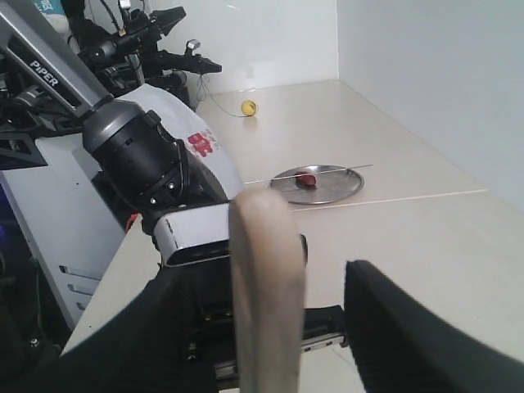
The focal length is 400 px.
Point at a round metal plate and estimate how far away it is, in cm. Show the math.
Pixel: (318, 184)
Endpoints: (269, 185), (363, 185)
Size in the image = 363 - 269 = 94 px
Actual size ≈ 19.8 cm
Distance from the camera = focal length * actual size / size in the image = 400 * 19.8 / 94 = 84.3 cm
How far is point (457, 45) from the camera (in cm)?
82.0
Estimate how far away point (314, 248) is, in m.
0.657
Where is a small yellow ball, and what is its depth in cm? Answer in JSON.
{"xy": [247, 107], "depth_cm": 151.1}
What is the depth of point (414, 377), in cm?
7.1
